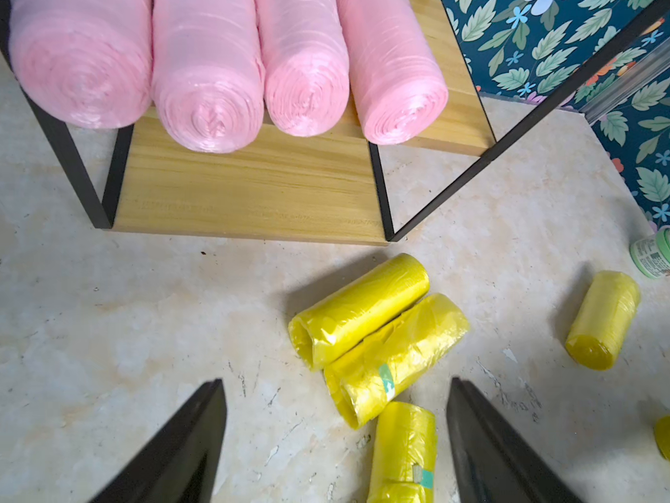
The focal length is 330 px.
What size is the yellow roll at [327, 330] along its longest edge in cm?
I'd say 14.7 cm.

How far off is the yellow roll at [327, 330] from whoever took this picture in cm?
The yellow roll at [327, 330] sits about 27.5 cm away.

